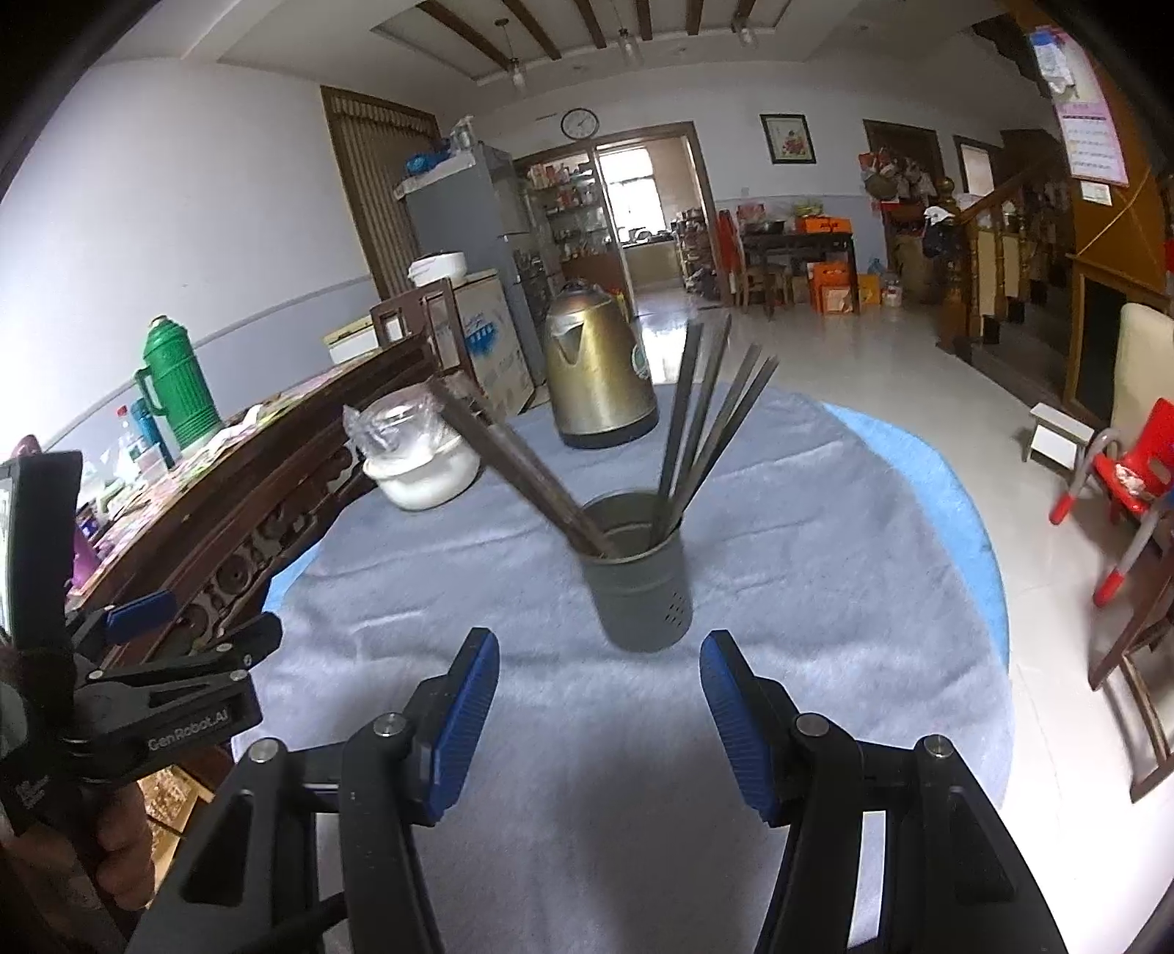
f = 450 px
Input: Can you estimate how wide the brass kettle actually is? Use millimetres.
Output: Close to 138 mm.
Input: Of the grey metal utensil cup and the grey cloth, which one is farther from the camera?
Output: the grey metal utensil cup
